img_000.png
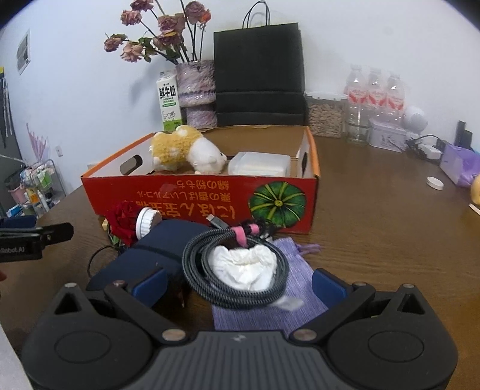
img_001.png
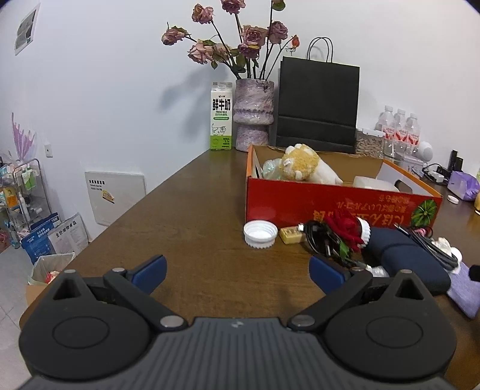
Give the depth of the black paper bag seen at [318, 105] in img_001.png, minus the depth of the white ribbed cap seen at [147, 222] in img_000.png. 394 mm
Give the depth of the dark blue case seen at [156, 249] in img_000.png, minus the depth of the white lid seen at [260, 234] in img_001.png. -80 mm
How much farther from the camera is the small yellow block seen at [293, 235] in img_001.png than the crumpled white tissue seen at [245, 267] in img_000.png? 96 mm
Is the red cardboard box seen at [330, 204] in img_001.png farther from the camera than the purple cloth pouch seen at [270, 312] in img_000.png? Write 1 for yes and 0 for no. 1
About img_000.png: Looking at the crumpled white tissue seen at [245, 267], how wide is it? Approx. 52 mm
